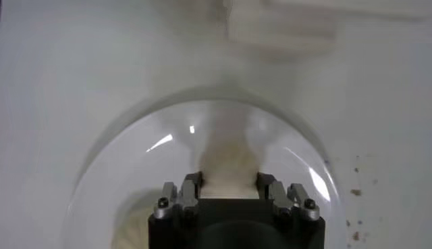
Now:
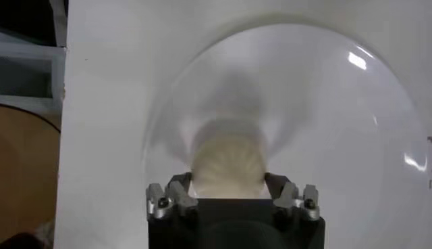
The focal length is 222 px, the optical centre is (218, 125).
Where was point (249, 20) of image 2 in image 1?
[169, 93]
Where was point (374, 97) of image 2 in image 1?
[282, 156]
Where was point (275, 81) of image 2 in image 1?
[191, 147]
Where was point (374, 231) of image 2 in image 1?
out of view
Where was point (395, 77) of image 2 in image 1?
[297, 139]
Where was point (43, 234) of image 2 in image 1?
out of view
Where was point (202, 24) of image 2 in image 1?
[127, 98]
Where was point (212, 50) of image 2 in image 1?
[130, 125]
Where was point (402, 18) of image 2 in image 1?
[304, 86]
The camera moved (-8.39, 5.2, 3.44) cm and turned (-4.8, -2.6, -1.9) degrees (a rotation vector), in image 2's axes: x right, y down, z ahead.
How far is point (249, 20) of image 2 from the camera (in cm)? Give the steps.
Match in image 1: (169, 93)
Lens distortion: small
Corrected for the turn = (169, 93) rotated by (4.8, 2.6, 1.9) degrees = (180, 73)
Shift in x = 180 - 249 = -69 px
Pixels from centre = 180 - 218 = -38 px
Depth = (focal length * move right - pixels from centre * move ahead) / shift = (222 * (-8.39) - (-38) * 3.44) / (-69) = (-1862.58 - (-130.72)) / (-69) = -1731.86 / (-69) = 25.1 cm
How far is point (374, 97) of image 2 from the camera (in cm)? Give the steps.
Match in image 1: (282, 156)
Lens distortion: small
Corrected for the turn = (282, 156) rotated by (4.8, 2.6, 1.9) degrees = (292, 140)
Shift in x = 292 - 374 = -82 px
Pixels from centre = 292 - 218 = 74 px
Depth = (focal length * move right - pixels from centre * move ahead) / shift = (222 * (-8.39) - 74 * 3.44) / (-82) = (-1862.58 - 254.56) / (-82) = -2117.14 / (-82) = 25.8 cm
